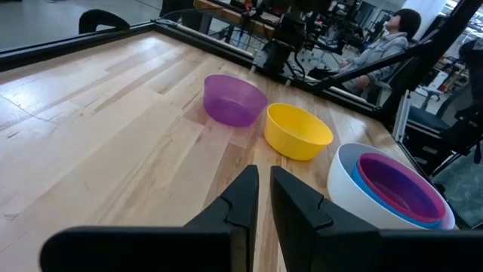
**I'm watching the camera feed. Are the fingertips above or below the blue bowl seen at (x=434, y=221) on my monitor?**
Above.

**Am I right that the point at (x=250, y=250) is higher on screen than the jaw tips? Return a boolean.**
False.

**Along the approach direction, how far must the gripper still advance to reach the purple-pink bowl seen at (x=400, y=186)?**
~0.236 meters.

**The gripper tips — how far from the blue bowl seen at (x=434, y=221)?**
~0.294 meters.

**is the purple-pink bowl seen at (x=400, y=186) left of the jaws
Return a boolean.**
False

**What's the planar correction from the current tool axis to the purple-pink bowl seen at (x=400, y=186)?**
0.235 meters to the right, 0.144 meters down.

